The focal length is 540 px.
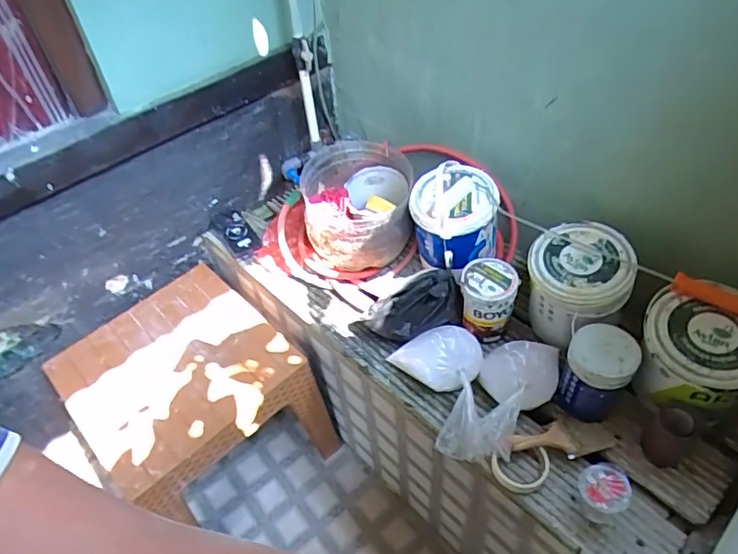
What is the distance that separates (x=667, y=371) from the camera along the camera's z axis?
0.873 metres

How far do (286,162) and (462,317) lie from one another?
1.923 ft

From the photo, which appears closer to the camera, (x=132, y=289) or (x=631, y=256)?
(x=631, y=256)

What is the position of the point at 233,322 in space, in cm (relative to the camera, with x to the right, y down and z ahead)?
(-32.7, 11.0, 128.7)

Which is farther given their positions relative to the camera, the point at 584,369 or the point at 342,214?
the point at 342,214

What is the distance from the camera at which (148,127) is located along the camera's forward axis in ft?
3.503

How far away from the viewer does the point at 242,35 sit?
44.58 inches

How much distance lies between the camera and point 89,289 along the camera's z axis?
123.4cm

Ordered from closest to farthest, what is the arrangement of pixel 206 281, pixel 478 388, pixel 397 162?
pixel 478 388
pixel 397 162
pixel 206 281

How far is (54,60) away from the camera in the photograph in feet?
3.136

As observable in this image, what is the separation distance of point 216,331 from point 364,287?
0.371 m

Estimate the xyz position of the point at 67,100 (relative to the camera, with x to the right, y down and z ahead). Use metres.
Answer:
(-0.562, -0.329, 0.996)

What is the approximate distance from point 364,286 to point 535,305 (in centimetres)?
38.9

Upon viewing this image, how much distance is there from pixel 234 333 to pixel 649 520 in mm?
912

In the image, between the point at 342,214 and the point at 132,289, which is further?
the point at 132,289

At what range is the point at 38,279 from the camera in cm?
112.6

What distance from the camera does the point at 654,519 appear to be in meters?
0.891

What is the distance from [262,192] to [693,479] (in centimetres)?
112.9

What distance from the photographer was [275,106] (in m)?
1.283

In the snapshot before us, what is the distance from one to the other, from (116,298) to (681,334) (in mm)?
1194

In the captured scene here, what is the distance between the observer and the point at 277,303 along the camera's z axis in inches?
49.95

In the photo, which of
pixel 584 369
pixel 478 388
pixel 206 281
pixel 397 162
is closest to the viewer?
pixel 584 369

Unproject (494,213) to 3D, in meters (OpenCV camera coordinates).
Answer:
(0.262, -0.132, 1.122)
